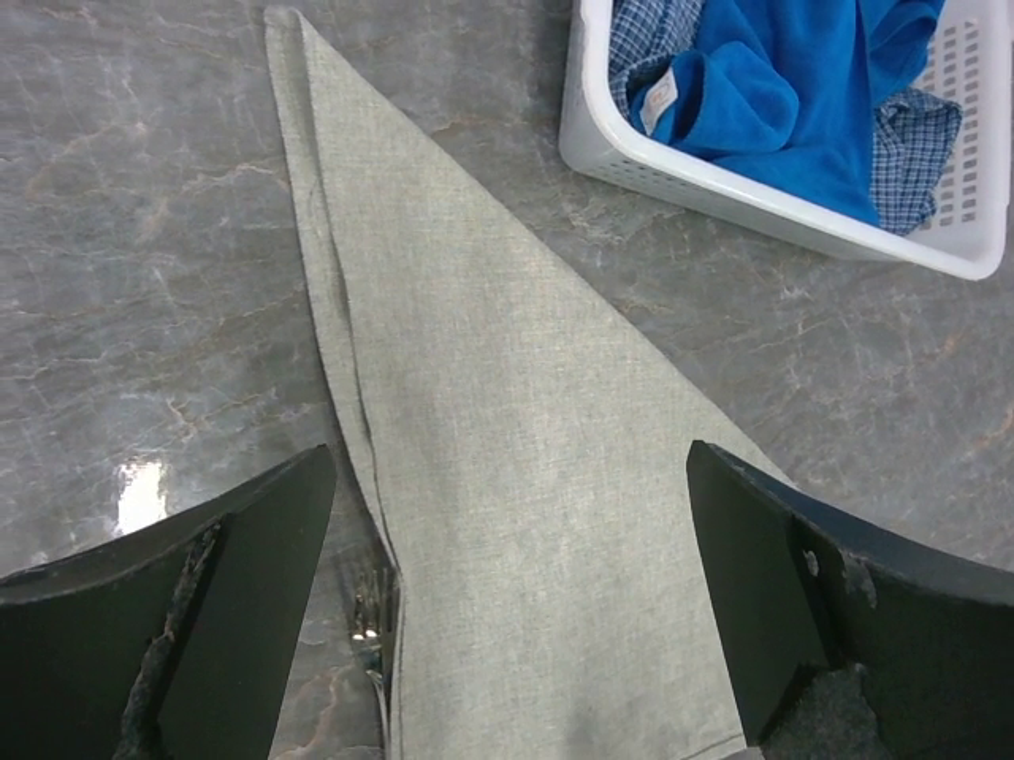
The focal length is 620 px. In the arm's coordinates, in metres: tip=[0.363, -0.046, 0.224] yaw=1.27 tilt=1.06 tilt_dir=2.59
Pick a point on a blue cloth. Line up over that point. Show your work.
Blue cloth: at (783, 79)
Going straight down, the gripper lands at: (361, 461)
Offset right in the picture ~ 0.238 m
Offset up in the picture ~ 0.233 m
Picture right, in the arm's axes = (cos(yaw), sin(yaw)) = (cos(1.27), sin(1.27)) = (0.296, 0.955)
Picture up, in the arm's axes = (-sin(yaw), cos(yaw)) = (-0.955, 0.296)
Move = offset right * picture right + offset up * picture up = 0.238 * (0.296, 0.955) + 0.233 * (-0.955, 0.296) = (-0.152, 0.296) m
Goal = tip + move = (0.363, -0.046) + (-0.152, 0.296) = (0.211, 0.250) m
Distance to move = sqrt((-0.152)**2 + 0.296**2) = 0.333 m
Lined up before moving (within 0.02 m)? 0.333 >= 0.02, so no
